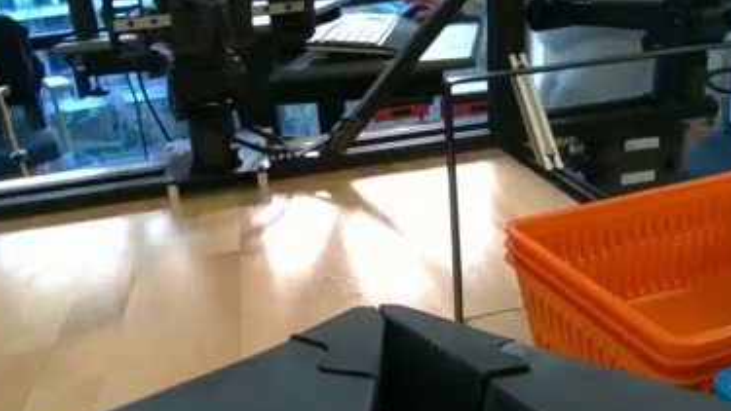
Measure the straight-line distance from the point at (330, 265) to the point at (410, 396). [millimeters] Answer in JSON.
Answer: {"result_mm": 443}
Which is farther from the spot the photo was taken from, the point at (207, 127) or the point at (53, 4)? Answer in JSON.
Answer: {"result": "point at (53, 4)"}
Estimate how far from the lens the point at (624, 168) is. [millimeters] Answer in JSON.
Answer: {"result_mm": 878}
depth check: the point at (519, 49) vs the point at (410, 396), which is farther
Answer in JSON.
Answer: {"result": "point at (519, 49)"}
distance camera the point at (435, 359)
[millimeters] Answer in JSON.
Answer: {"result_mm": 74}
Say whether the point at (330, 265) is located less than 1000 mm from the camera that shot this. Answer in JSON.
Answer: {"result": true}
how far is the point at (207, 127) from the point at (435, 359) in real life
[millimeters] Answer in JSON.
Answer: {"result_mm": 696}
